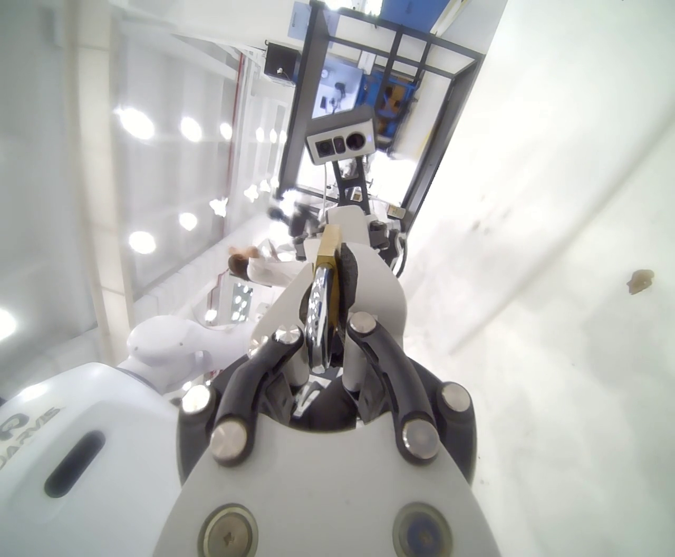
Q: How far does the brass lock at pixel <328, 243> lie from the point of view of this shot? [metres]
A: 0.123 m
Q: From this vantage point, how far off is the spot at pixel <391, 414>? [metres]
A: 0.065 m
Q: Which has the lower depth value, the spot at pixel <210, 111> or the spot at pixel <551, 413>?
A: the spot at pixel <551, 413>
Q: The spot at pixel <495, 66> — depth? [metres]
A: 0.347 m
